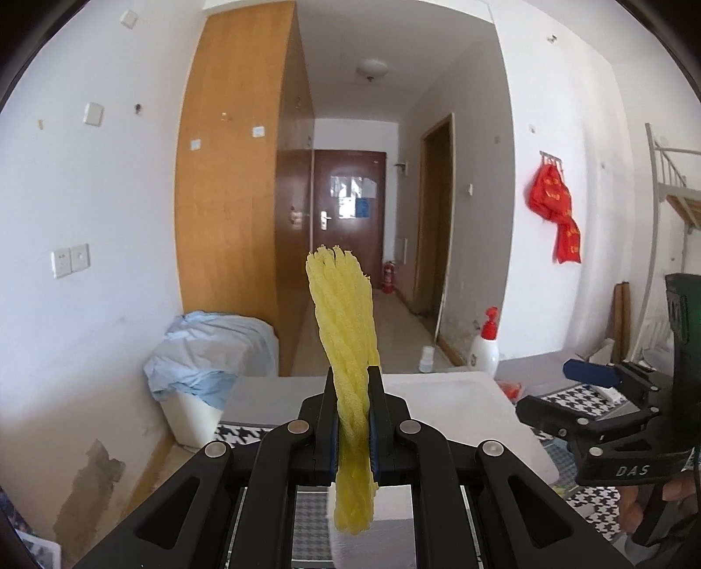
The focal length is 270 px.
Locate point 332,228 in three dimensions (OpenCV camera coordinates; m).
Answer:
(-0.282, -1.074, 3.706)

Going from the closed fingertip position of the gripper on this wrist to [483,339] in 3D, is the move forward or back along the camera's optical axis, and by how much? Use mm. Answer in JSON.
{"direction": "forward", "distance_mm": 280}

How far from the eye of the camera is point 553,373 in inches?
21.14

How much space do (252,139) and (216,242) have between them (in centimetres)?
56.4

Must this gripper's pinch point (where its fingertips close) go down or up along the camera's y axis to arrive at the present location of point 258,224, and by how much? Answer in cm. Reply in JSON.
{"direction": "up", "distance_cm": 43.4}

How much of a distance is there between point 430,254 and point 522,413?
282.8cm

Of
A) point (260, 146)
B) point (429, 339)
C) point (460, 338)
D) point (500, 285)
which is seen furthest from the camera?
point (429, 339)

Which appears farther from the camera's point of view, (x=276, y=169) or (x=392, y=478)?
(x=276, y=169)

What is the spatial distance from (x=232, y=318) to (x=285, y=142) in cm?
104.2

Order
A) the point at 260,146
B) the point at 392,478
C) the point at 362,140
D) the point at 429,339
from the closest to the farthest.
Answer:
the point at 392,478, the point at 260,146, the point at 429,339, the point at 362,140

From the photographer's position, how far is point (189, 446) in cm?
106.8

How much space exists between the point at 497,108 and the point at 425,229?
162.4 cm

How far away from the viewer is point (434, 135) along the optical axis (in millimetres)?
2164

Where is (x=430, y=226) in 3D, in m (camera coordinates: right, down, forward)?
(0.824, -0.830, 2.698)

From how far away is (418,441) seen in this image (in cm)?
7.0

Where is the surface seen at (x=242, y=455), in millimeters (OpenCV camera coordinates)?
(-33, 46, 68)

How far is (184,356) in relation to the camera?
1.012 meters

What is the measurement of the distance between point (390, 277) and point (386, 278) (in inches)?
2.24

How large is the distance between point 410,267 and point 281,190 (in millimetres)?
2073

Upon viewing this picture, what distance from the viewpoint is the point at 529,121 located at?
104.7cm

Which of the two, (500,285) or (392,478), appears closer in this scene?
(392,478)

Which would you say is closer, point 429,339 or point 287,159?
point 287,159

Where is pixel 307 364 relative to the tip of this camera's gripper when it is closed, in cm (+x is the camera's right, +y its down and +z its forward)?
(-34.3, 42.1, 186.2)

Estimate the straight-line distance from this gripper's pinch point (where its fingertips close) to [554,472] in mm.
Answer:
186

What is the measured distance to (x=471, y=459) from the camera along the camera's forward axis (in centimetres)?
6.5

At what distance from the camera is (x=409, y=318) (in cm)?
292.6

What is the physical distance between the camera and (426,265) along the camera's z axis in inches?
111.65
